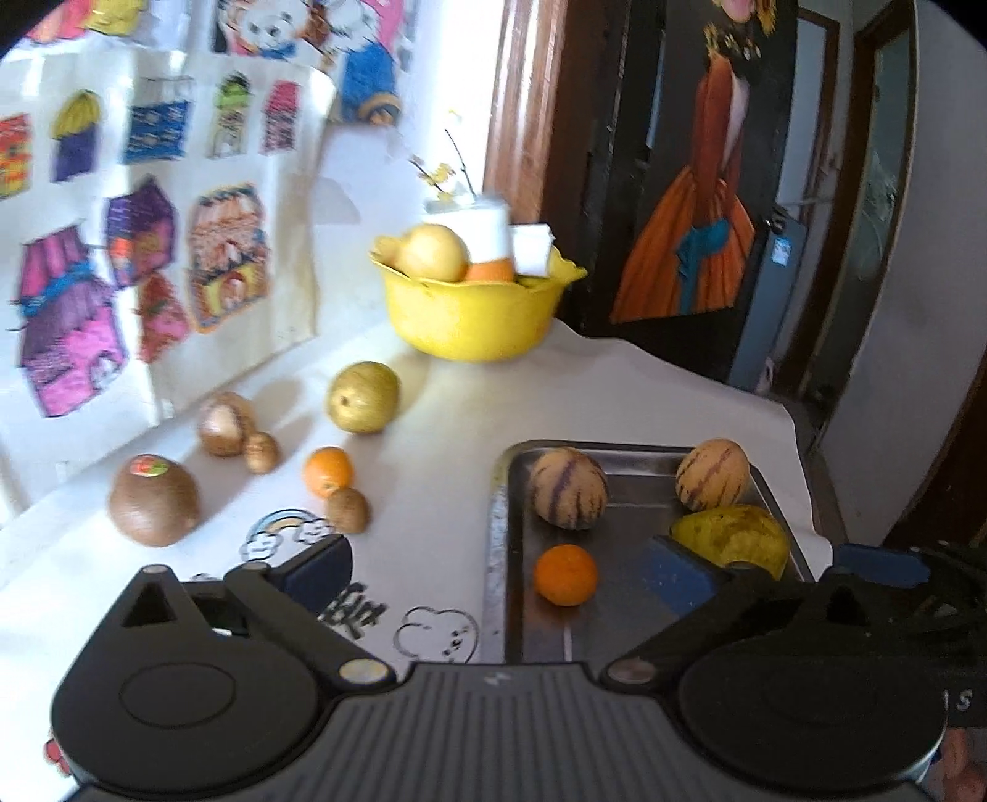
<question>How broad is the small smooth orange seen at (566, 574), in centimetres?</question>
<answer>3.4 cm</answer>
<question>Does the dull green-yellow round pear seen at (363, 396) stretch wider than 3 cm? True or false?</question>
<answer>True</answer>
<question>Which is nearer to the camera, would you say: the glossy yellow scalloped plastic bowl seen at (472, 315) or the pale striped round fruit seen at (224, 423)?</question>
<answer>The pale striped round fruit</answer>
<question>Of the two, the small brown oval fruit seen at (349, 509) and the cloth-covered counter seen at (445, 469), which is closest to the camera?</question>
<answer>The small brown oval fruit</answer>
<question>What's the depth of the sticker seen at (150, 467) in this frame, in centimetres?</question>
<answer>20.7 cm</answer>
